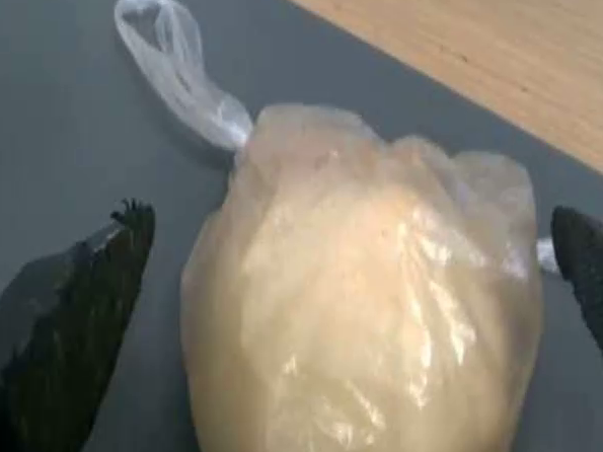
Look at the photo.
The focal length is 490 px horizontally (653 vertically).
<question>Please tell me the depth of the spot at pixel (417, 20) as seen from the camera. [cm] Use a full sentence.</question>
<answer>The spot at pixel (417, 20) appears at a camera distance of 25.9 cm.</answer>
<question>How far does the spot at pixel (538, 85) lie from the point of view of this shot in cm? Use a full sentence.</question>
<answer>The spot at pixel (538, 85) has a depth from the camera of 24.2 cm.</answer>
<question>From where the camera stands, is the spot at pixel (569, 195) or the spot at pixel (335, 28) closer? Use a full sentence.</question>
<answer>The nearer to the camera, of the spot at pixel (569, 195) and the spot at pixel (335, 28), is the spot at pixel (569, 195).</answer>
